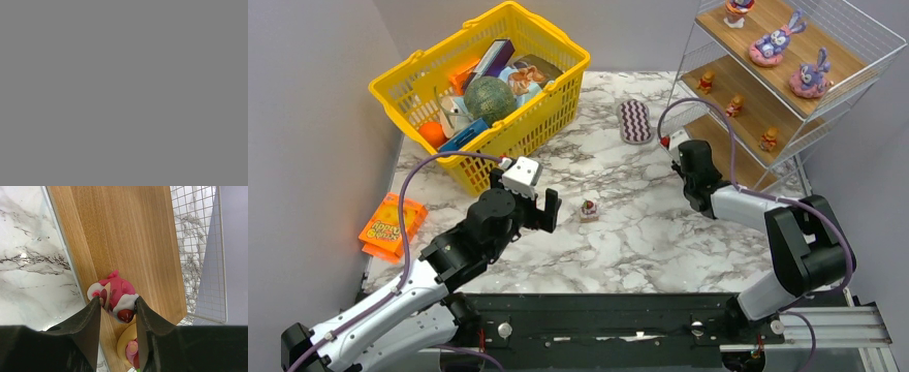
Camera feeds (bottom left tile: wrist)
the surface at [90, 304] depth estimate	11.8 cm
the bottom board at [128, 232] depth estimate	19.9 cm
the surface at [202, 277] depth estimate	33.4 cm
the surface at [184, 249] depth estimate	30.5 cm
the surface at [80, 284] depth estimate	17.0 cm
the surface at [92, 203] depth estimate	16.6 cm
